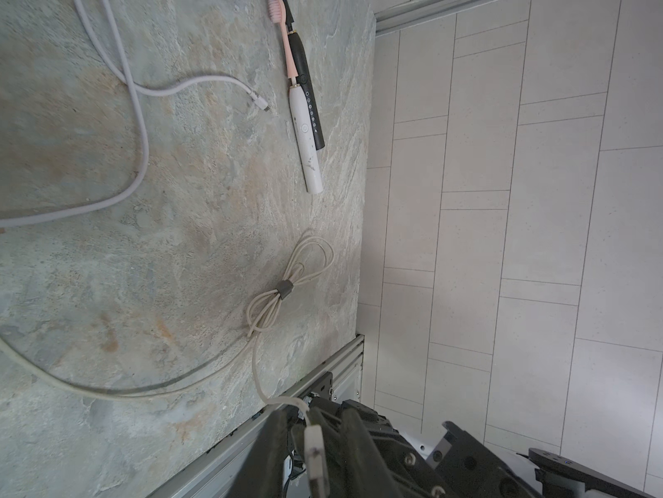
How far away from the viewer does the white toothbrush @ (310, 168) sit?
=> 0.408 metres
How much distance lies between the white toothbrush @ (310, 168) and the black toothbrush @ (300, 60), point to point?
=> 0.124 metres
Based on this photo, what's the distance between pixel (350, 48) and pixel (527, 237)?
=> 0.489 metres
Okay, the black toothbrush @ (300, 60) versus pixel (350, 48): which one's closer to the camera?
=> the black toothbrush @ (300, 60)
What's the z-distance of pixel (392, 201) from the camera?
=> 0.690 metres
